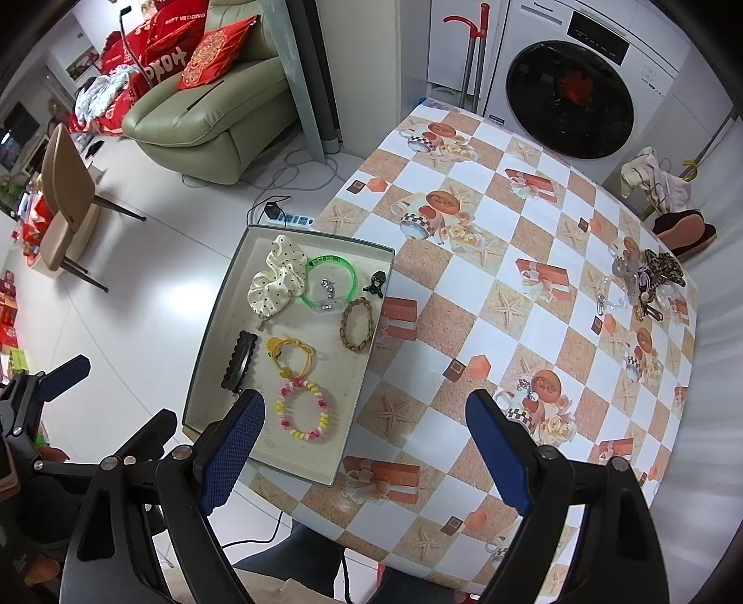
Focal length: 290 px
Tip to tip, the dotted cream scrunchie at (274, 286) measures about 3.9 inches.
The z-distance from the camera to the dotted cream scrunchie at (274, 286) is 12.7 inches.
